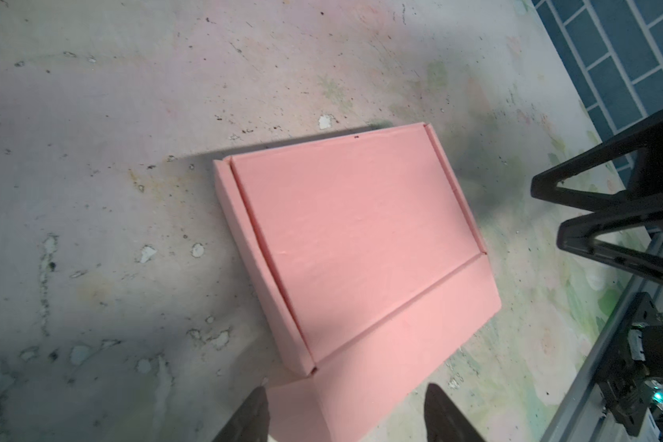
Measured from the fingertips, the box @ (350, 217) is 8.6 centimetres away.
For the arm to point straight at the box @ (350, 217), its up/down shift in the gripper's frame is 3.2 centimetres up.
